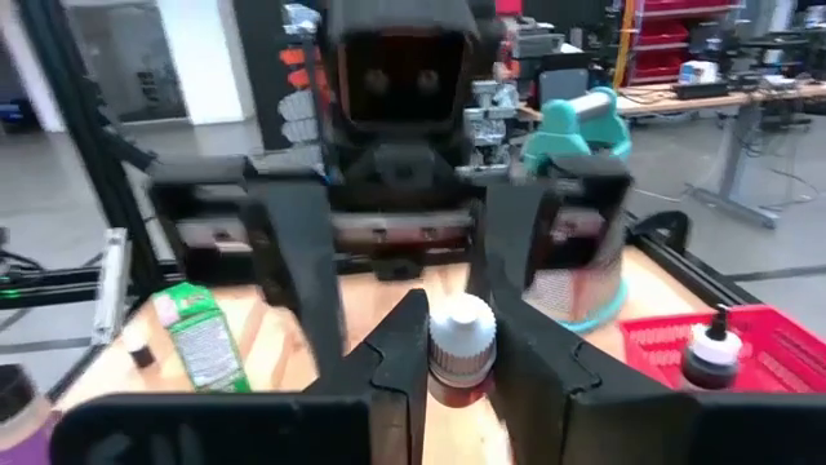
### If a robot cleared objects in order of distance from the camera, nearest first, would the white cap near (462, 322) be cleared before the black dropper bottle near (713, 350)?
yes

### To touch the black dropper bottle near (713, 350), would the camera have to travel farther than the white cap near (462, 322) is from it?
yes

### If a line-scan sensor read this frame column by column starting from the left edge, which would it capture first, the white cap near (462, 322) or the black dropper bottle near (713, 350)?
the white cap

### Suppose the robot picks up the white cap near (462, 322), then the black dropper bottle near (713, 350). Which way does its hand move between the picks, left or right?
right

